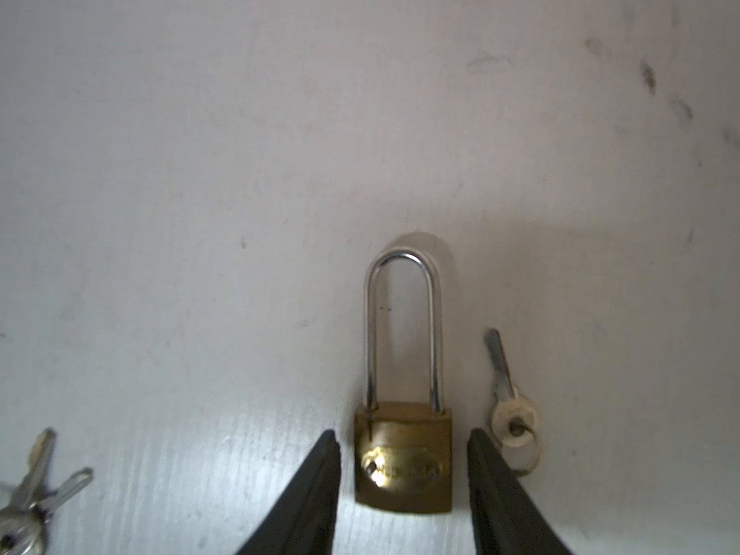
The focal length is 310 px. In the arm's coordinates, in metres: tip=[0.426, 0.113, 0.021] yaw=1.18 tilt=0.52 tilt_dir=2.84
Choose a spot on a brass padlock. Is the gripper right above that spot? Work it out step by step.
Brass padlock: at (403, 461)
Where the gripper would land: (401, 447)
Offset right in the image ≈ 0.001 m
Offset up in the image ≈ -0.003 m
Image right, in the arm's axes = (cos(yaw), sin(yaw)) = (cos(1.18), sin(1.18)) = (0.381, 0.925)
Image up, in the arm's axes = (-sin(yaw), cos(yaw)) = (-0.925, 0.381)
Move = offset right × image right + offset up × image up = 0.001 × (0.381, 0.925) + (-0.003) × (-0.925, 0.381) = (0.003, 0.000) m
New position = tip + move = (0.426, 0.113) + (0.003, 0.000) = (0.429, 0.113) m
Length of the move = √(0.003² + 0.000²) = 0.003 m
Lined up (within 0.02 m)? 0.003 < 0.02, so yes
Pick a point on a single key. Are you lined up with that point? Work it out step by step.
Single key: at (507, 393)
Where the gripper would land: (401, 447)
Offset right in the image ≈ 0.035 m
Offset up in the image ≈ 0.013 m
Image right, in the arm's axes = (cos(yaw), sin(yaw)) = (cos(1.18), sin(1.18)) = (0.381, 0.925)
Image up, in the arm's axes = (-sin(yaw), cos(yaw)) = (-0.925, 0.381)
Move = offset right × image right + offset up × image up = 0.035 × (0.381, 0.925) + 0.013 × (-0.925, 0.381) = (0.001, 0.037) m
New position = tip + move = (0.426, 0.113) + (0.001, 0.037) = (0.427, 0.150) m
Length of the move = √(0.001² + 0.037²) = 0.037 m
Lined up (within 0.02 m)? 0.037 ≥ 0.02, so no
